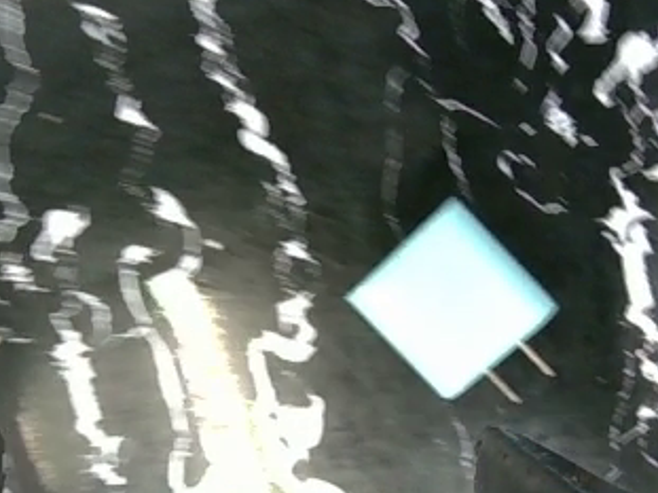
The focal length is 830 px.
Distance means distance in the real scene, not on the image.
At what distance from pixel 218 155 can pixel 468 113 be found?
0.080 meters

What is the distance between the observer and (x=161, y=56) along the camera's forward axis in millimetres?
277

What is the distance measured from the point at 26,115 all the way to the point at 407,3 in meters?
0.134

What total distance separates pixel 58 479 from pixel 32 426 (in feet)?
0.074

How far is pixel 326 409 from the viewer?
10.96 inches

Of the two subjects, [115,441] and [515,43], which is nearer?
[515,43]

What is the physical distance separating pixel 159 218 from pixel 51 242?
0.141 ft

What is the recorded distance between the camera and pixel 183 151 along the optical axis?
279mm

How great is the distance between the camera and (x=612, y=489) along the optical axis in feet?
0.369

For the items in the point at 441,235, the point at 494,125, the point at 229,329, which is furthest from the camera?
the point at 229,329

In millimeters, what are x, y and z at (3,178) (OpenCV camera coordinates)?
(-117, -25, 293)

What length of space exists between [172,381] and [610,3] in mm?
181

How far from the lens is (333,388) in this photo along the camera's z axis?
0.277 meters

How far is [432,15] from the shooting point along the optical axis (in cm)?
26.1

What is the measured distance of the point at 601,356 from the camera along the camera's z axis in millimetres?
260

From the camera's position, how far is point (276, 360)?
280mm

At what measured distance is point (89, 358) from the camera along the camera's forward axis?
0.293 metres

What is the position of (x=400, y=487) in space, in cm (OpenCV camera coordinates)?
(2.4, 8.1, 27.6)

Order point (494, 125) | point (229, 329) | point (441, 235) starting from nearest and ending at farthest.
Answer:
point (441, 235) → point (494, 125) → point (229, 329)

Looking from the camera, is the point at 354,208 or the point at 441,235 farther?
the point at 354,208

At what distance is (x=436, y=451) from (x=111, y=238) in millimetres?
133

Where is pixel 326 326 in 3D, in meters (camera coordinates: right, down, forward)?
(-0.001, 0.027, 0.276)

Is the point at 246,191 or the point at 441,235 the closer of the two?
the point at 441,235
